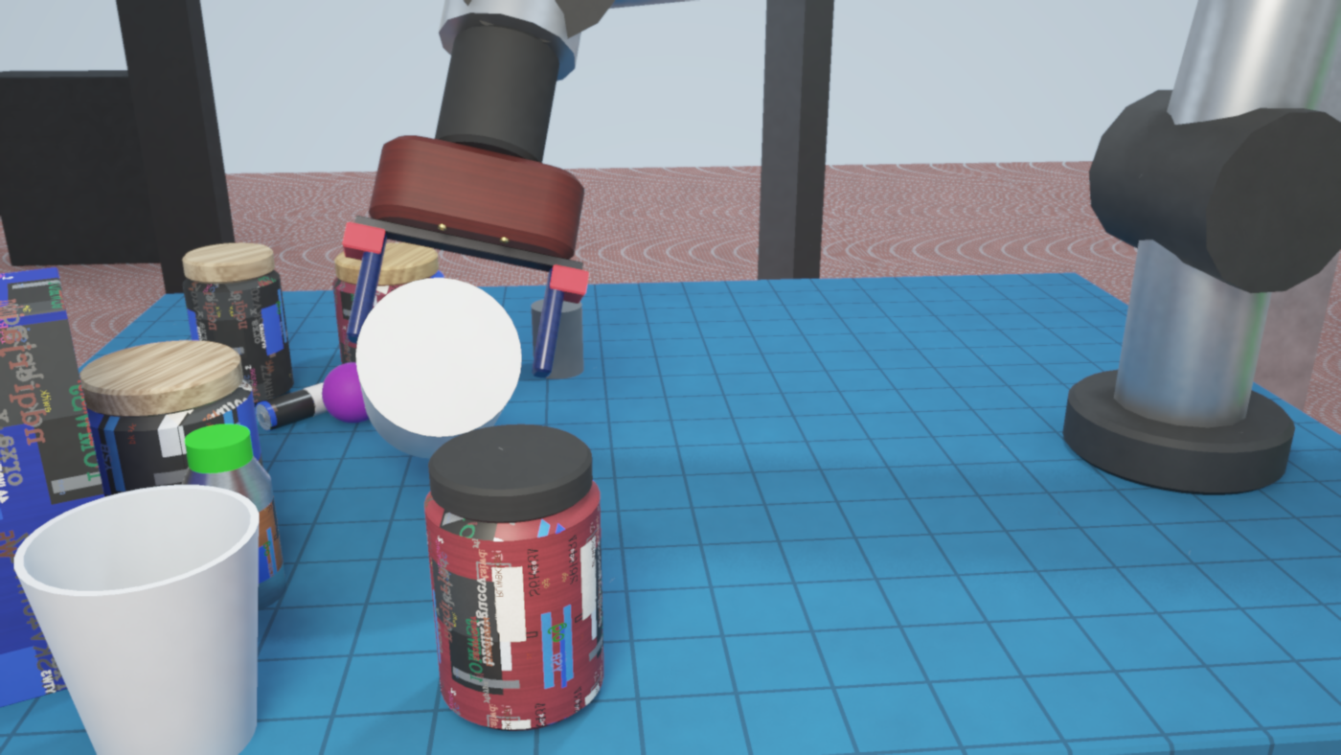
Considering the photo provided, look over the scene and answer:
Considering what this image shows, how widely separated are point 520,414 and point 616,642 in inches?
11.56

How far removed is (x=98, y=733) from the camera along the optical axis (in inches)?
16.71

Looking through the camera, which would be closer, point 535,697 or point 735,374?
point 535,697

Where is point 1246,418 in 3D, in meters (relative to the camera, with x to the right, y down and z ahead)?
(0.370, 0.026, 0.698)

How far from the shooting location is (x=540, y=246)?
0.602m

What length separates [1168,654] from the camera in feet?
1.703

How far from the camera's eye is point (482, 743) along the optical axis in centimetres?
45.9

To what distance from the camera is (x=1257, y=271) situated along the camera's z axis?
0.629m

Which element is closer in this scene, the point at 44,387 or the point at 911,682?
the point at 44,387

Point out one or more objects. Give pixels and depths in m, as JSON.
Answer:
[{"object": "jar", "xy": [515, 575], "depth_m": 0.432}, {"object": "mug", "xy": [436, 363], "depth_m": 0.545}]

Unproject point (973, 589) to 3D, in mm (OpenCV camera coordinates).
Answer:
(159, 112, 572)

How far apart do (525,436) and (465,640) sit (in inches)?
3.48

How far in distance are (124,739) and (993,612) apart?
0.398 meters

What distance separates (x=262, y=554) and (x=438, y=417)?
11.3 cm

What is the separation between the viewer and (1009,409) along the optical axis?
801 millimetres

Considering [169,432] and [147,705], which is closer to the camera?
[147,705]

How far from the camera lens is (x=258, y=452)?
1.973ft

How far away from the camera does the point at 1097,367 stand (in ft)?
2.901
